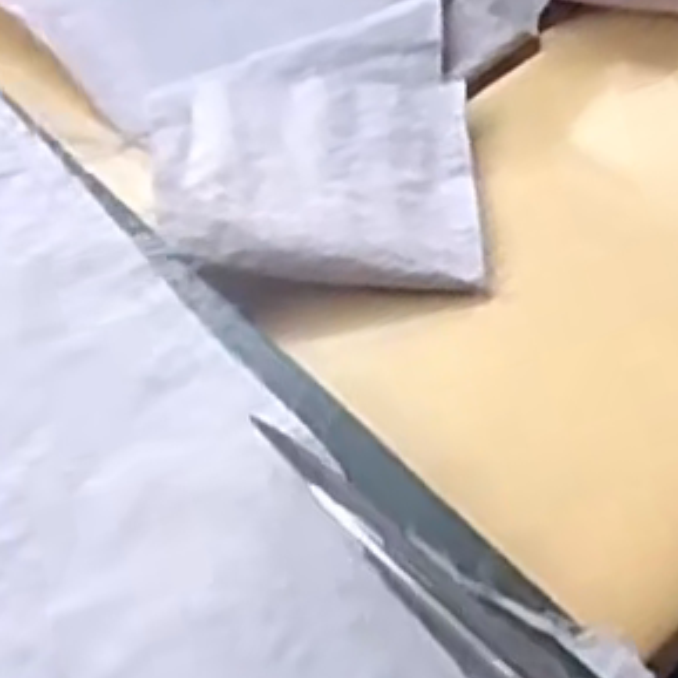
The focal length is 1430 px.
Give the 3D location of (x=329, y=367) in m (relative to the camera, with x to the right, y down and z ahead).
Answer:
(-0.003, 0.008, 0.416)

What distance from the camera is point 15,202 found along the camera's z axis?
417 millimetres

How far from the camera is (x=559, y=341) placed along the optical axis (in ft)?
1.415

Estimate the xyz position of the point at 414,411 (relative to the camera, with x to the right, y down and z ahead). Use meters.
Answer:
(0.022, 0.021, 0.416)

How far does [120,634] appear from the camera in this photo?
14.08 inches

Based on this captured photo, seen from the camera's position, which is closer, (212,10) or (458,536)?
(458,536)

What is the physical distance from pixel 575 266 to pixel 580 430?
0.055 meters

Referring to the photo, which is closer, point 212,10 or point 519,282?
point 519,282

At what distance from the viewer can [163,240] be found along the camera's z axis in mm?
413

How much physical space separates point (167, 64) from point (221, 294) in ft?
0.356

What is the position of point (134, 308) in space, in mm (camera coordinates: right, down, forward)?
(-56, -9, 401)

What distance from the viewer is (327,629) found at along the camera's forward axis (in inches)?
13.76

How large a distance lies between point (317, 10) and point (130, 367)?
0.159 meters

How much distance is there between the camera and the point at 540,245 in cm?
44.2

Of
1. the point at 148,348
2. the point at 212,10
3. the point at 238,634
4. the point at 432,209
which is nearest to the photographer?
the point at 238,634

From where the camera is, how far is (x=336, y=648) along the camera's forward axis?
34.8cm

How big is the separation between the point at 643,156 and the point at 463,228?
0.072 metres

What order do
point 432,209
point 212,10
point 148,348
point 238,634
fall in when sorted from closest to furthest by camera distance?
point 238,634
point 148,348
point 432,209
point 212,10

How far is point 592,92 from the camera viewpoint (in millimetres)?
470

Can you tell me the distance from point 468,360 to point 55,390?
119mm

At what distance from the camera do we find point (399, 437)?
0.411 metres

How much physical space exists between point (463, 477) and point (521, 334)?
0.050 metres

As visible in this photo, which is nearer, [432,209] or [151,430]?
[151,430]
